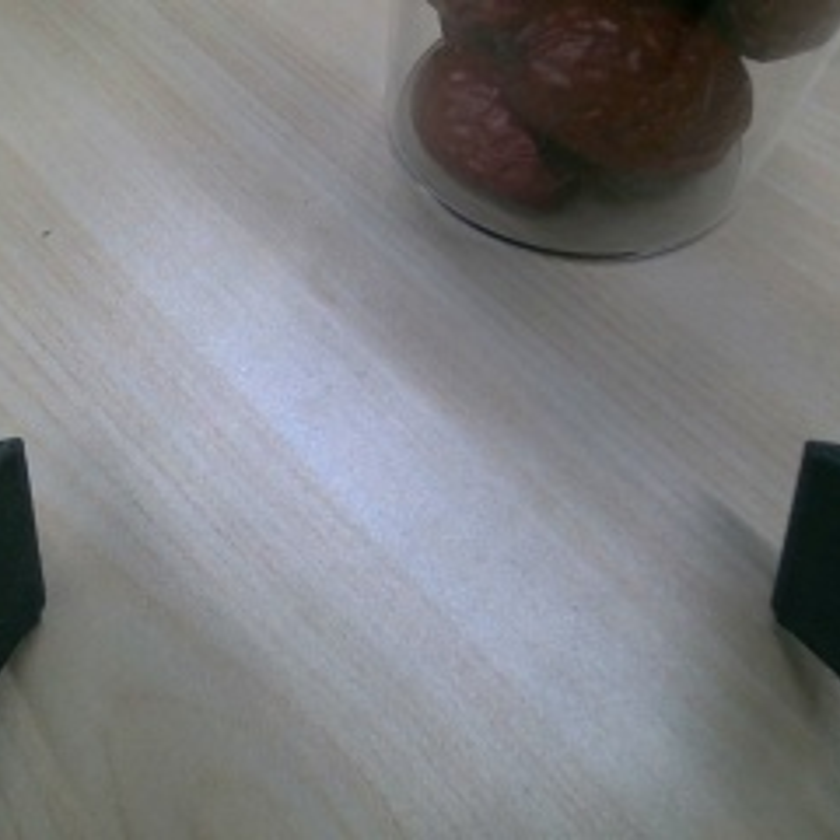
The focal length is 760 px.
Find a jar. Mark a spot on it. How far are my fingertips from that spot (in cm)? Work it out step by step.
Where the fingertips would meet: pixel (398, 463), depth ≈ 11.2 cm
Jar: pixel (589, 113), depth ≈ 10.1 cm
Ahead = object depth - fingertip depth = 10.1 - 11.2 = -1.1 cm
Right of the fingertips ≈ 2.5 cm
Down from the fingertips ≈ -4.7 cm
Straight-line distance = √(ahead² + right² + down²) = √((-1.1)² + 2.5² + (-4.7)²) = 5.4 cm
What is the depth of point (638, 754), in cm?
8.9
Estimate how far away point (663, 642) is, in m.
0.094
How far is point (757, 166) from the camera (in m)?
0.118
